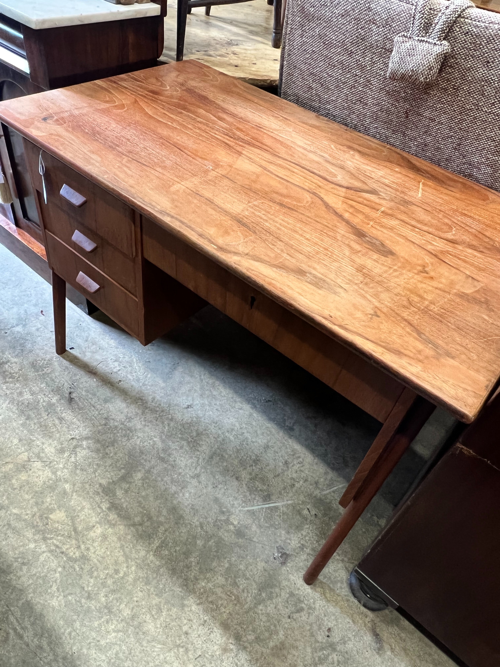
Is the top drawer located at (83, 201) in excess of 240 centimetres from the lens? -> nope
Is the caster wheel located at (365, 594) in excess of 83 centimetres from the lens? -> yep
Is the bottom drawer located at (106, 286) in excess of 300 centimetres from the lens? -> nope
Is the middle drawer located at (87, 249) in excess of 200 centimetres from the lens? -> nope
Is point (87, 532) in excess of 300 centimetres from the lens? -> nope
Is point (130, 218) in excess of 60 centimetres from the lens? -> yep
